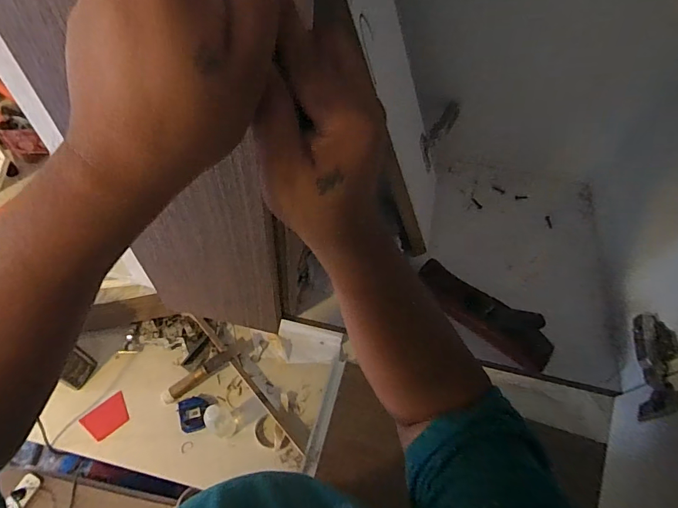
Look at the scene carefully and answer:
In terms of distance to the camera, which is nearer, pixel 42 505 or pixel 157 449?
pixel 157 449

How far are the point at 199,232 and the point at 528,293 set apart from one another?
0.471m

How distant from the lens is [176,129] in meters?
0.168

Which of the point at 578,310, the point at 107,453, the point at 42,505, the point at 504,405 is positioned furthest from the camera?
the point at 42,505

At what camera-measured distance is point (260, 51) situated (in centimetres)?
17.5

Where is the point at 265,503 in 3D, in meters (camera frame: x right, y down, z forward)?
(-0.065, 0.216, 0.356)

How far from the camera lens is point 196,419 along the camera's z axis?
3.299 feet

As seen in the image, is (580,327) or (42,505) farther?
(42,505)

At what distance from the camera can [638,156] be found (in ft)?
1.932

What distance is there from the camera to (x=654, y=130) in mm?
543

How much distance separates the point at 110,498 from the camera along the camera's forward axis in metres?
1.320

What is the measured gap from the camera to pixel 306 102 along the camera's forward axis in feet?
0.686

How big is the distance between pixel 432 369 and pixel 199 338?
912 mm

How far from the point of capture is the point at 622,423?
1.668 feet

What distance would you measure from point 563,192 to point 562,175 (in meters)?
0.031

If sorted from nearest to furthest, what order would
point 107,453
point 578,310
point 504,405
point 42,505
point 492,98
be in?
point 504,405 → point 578,310 → point 492,98 → point 107,453 → point 42,505

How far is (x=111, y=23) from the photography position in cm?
15.1

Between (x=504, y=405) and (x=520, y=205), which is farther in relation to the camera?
(x=520, y=205)

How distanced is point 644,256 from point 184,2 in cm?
61.4

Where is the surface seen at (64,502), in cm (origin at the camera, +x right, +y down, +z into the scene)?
(-86.5, 78.0, 125.4)

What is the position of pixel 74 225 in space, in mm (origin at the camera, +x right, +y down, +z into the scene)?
(-115, -12, 174)

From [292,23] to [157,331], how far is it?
1.081m

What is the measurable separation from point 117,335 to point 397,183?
0.952m
